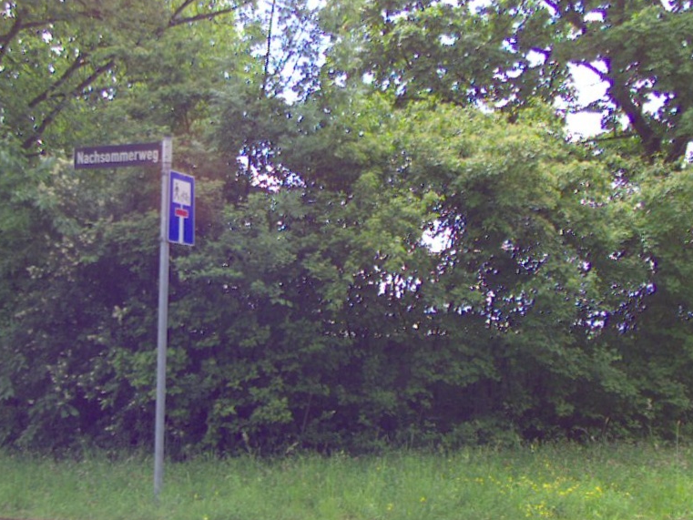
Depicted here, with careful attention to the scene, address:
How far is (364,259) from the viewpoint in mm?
9865

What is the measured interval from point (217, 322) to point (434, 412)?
10.7 ft

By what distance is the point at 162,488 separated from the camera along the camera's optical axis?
24.4 ft

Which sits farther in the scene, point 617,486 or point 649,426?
point 649,426

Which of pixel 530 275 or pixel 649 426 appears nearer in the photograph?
pixel 530 275

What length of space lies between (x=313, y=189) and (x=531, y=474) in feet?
12.2

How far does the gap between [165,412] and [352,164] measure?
11.9ft

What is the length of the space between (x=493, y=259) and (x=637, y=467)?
126 inches

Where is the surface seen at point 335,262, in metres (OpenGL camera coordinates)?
(-0.14, -0.03, -10.19)

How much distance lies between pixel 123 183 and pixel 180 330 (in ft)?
5.56

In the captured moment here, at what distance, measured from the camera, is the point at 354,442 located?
35.8ft

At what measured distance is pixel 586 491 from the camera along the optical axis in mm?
8279

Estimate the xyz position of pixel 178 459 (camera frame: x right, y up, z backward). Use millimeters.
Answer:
(-1898, -2177, -10067)

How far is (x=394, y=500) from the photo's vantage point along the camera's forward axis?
7988 mm

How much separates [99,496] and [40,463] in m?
1.61

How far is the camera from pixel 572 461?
1030cm

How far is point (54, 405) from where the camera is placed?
10140 mm

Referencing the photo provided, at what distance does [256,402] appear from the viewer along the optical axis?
1035cm

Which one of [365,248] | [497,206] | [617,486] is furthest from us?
[497,206]

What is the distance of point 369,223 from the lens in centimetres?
1004

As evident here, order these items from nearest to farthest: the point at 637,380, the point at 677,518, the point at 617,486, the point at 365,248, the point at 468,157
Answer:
1. the point at 677,518
2. the point at 617,486
3. the point at 365,248
4. the point at 468,157
5. the point at 637,380

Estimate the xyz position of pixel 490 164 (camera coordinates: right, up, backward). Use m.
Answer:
(1.51, 0.98, -10.68)

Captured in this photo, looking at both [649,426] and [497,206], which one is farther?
[649,426]
